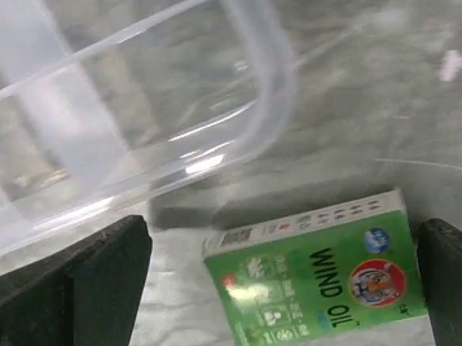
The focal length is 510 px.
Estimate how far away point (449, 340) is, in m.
0.12
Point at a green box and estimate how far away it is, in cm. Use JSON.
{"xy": [328, 271], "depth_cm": 13.5}
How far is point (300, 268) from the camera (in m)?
0.14
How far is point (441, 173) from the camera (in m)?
0.14
